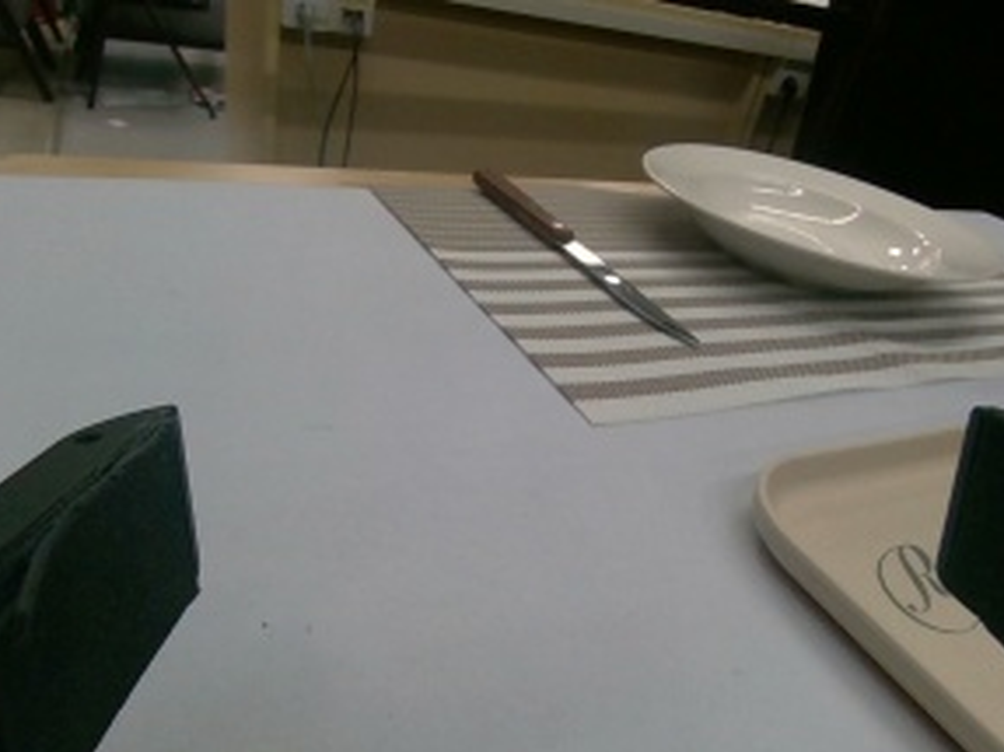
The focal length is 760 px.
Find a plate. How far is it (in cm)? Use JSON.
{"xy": [816, 218], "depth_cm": 51.6}
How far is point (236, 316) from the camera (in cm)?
28.7
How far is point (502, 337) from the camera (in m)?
0.31
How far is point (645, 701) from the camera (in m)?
0.17
